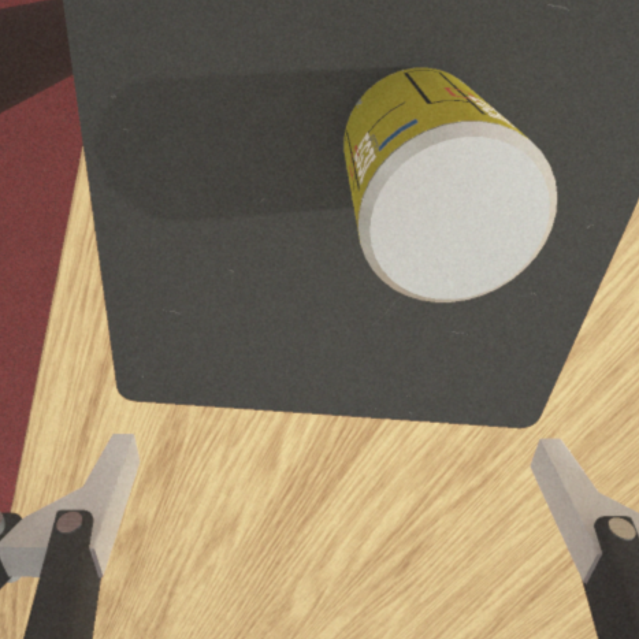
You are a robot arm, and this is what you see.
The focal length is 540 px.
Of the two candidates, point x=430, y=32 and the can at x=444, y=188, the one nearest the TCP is the can at x=444, y=188.
